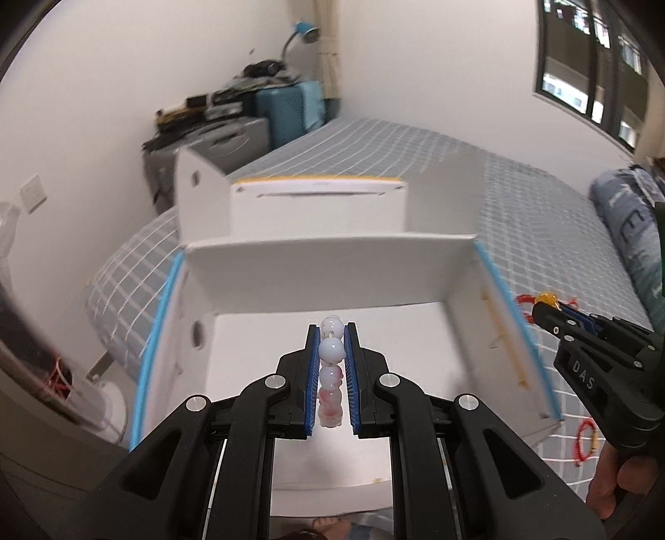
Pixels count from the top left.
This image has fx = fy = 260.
Looking through the camera, the open white box seen at 291,270 is about 277 mm away.
The distance between the camera and the spot at pixel 196,360 comes out to 243 mm.
The spot at pixel 344,142 lies at roughly 931 mm from the camera.
Seen from the camera, the spot at pixel 405,325 lies at a depth of 323 mm.
The distance from the camera to the spot at pixel 346,126 is 1055 mm.
